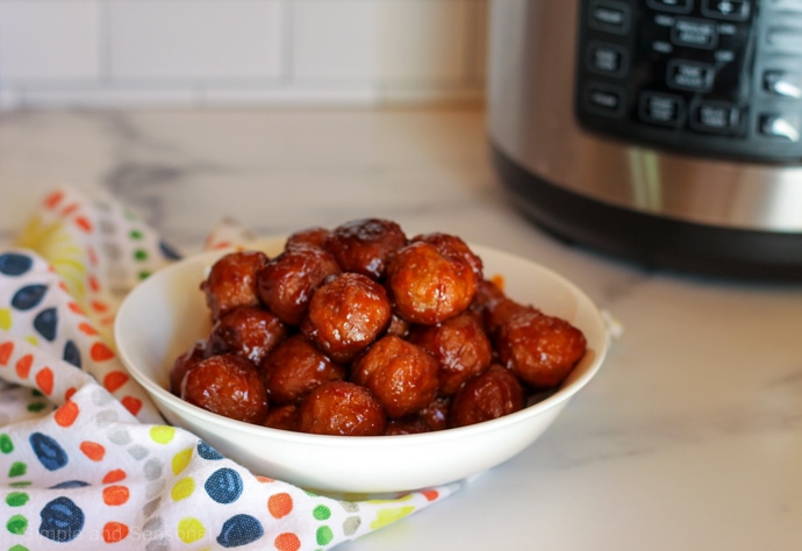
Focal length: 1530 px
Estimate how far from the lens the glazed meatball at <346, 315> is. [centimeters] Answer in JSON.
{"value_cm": 51.4}
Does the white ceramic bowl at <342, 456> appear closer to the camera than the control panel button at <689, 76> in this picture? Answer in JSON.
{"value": true}
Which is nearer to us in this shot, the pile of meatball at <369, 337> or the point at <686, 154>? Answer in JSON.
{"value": "pile of meatball at <369, 337>"}
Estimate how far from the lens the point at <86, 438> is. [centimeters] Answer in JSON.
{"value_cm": 52.1}
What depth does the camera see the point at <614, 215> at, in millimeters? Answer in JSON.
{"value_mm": 688}
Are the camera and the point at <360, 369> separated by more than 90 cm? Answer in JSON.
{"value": false}
